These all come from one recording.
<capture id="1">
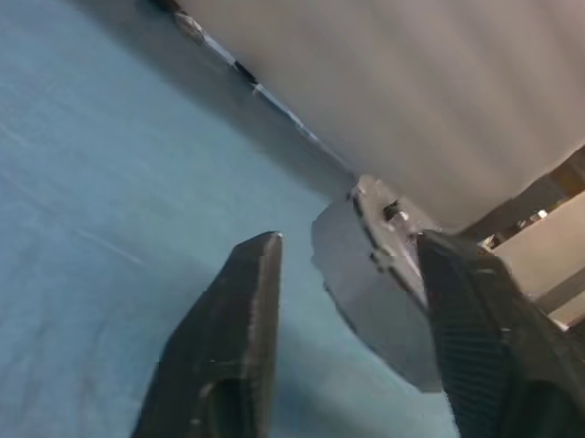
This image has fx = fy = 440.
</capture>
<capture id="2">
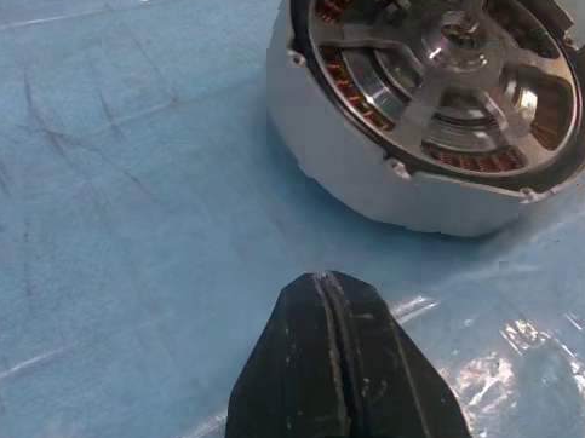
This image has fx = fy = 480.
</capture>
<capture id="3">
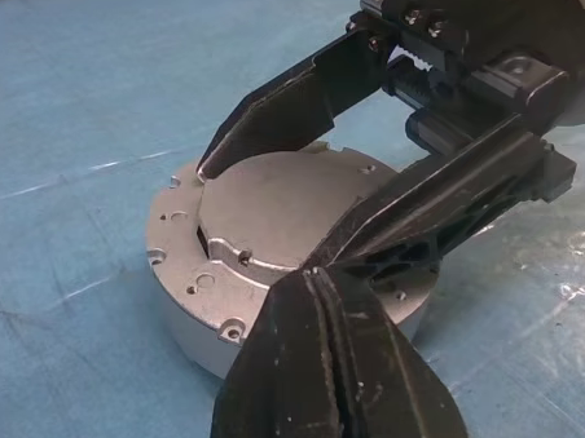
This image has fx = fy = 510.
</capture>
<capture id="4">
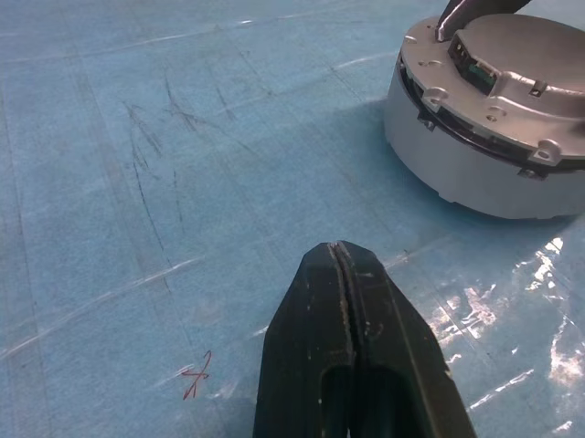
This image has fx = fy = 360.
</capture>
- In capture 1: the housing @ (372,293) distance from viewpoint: 17.8 cm
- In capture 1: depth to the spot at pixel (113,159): 27.4 cm
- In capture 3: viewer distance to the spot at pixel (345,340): 7.2 cm
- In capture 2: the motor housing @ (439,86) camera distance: 12.4 cm
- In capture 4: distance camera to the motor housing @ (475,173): 11.7 cm
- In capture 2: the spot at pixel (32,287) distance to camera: 11.4 cm
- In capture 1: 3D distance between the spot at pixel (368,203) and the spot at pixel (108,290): 12.4 cm
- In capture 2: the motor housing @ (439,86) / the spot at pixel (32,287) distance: 11.4 cm
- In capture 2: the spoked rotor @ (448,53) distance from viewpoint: 12.7 cm
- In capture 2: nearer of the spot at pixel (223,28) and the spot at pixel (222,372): The spot at pixel (222,372)
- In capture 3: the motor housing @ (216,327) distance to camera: 12.8 cm
